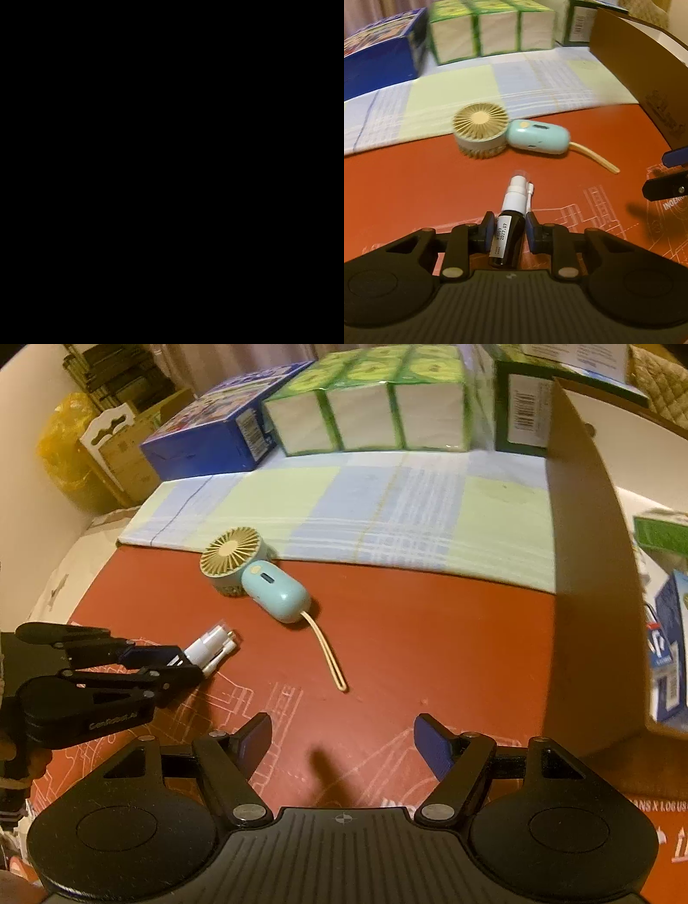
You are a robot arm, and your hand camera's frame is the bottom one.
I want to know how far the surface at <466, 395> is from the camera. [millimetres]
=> Estimated at 253 millimetres.
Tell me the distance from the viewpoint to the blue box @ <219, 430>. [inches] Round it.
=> I'd say 13 inches.
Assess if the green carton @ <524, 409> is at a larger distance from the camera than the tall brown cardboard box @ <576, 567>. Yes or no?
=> yes
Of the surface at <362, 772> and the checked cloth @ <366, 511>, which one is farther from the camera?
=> The more distant is the checked cloth @ <366, 511>.
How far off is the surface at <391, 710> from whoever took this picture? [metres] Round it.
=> It's roughly 0.20 metres from the lens.
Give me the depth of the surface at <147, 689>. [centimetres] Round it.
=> Looks like 18 centimetres.
